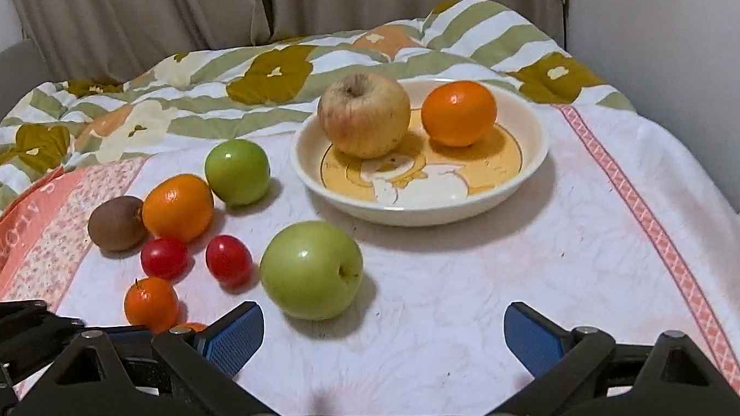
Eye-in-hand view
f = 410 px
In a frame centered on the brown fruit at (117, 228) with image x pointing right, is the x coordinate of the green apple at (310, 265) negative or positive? positive
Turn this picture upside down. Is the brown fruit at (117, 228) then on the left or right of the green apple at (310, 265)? right
